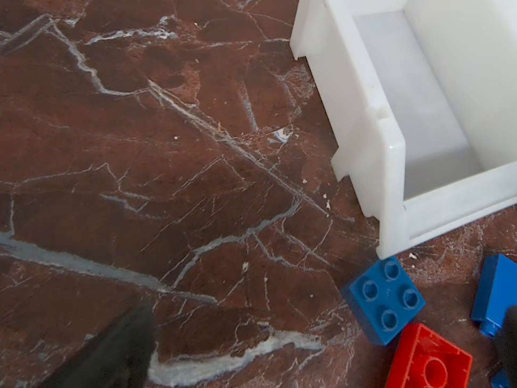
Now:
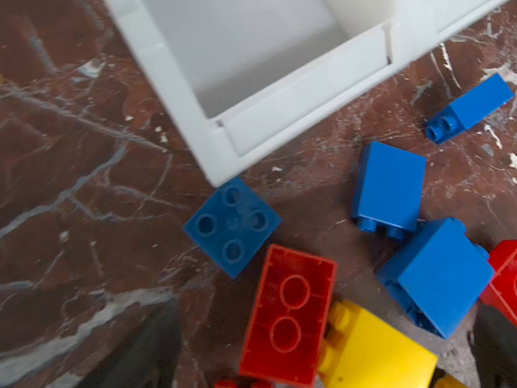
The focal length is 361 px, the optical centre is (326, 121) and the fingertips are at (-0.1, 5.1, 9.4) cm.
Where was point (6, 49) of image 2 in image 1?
[226, 105]
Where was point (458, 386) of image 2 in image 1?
out of view
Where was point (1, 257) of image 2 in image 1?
[198, 270]
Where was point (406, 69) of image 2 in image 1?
out of view
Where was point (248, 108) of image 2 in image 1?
[424, 201]
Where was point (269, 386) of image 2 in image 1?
out of view
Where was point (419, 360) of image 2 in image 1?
out of view
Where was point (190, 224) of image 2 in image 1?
[357, 286]
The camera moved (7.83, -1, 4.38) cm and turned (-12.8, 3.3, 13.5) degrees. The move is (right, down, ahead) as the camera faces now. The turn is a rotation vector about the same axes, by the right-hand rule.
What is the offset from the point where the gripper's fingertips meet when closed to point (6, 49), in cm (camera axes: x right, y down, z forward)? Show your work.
Same point in image 1: (226, 105)
Lens distortion: small
Without the rotation = (226, 105) rotated by (12.8, -3.3, -13.5) degrees = (189, 50)
Shift in x = 189 - 6 = 183 px
Pixels from centre = 189 - 326 = -137 px
Depth = (focal length * move right - pixels from centre * move ahead) / shift = (361 * 7.83 - (-137) * 4.38) / 183 = (2826.63 - (-600.06)) / 183 = 3426.69 / 183 = 18.7 cm
Right of the camera ~ -16.7 cm
Down from the camera ~ -3.5 cm
From the fingertips = (right, down, depth) - fingertips = (-16.7, -3.5, 18.7) - (-0.1, 5.1, 9.4) = (-16.6, -8.6, 9.3) cm
Is that point where the fingertips would close? no
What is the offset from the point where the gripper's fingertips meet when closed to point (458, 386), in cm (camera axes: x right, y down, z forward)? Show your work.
Same point in image 1: out of view, so can't triangulate
Estimated depth ~ 17.1 cm
Right of the camera ~ 6.3 cm
Down from the camera ~ 11.8 cm
From the fingertips = (right, down, depth) - fingertips = (6.3, 11.8, 17.1) - (-0.1, 5.1, 9.4) = (6.4, 6.7, 7.7) cm
Is that point where the fingertips would close? no
